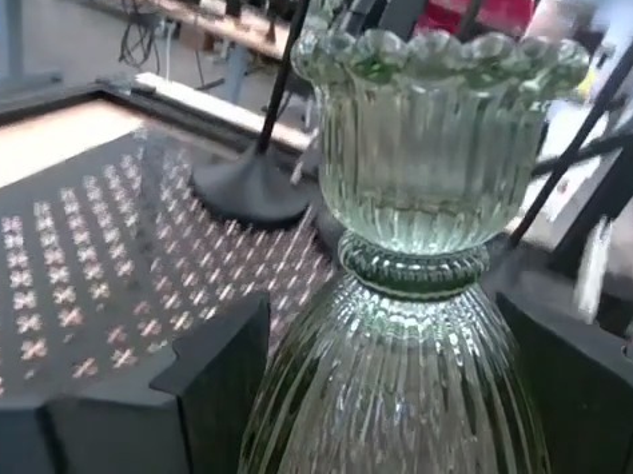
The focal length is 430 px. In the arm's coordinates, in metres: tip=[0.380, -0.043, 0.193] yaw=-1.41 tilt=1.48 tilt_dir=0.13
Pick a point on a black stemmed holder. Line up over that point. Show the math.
Black stemmed holder: at (246, 192)
Spot straight below the gripper: (309, 458)
Error right in the picture: about -0.056 m
Error up in the picture: about 0.133 m
Picture right, in the arm's axes = (cos(yaw), sin(yaw)) = (cos(-1.41), sin(-1.41)) = (0.160, -0.987)
Picture up, in the arm's axes = (-sin(yaw), cos(yaw)) = (0.987, 0.160)
Move = error right * picture right + error up * picture up = -0.056 * (0.160, -0.987) + 0.133 * (0.987, 0.160) = (0.122, 0.077) m
Target = tip + move = (0.380, -0.043) + (0.122, 0.077) = (0.502, 0.034) m
Distance to move = sqrt(0.122^2 + 0.077^2) = 0.144 m
Lined up before moving (within 0.02 m)? 0.144 >= 0.02, so no
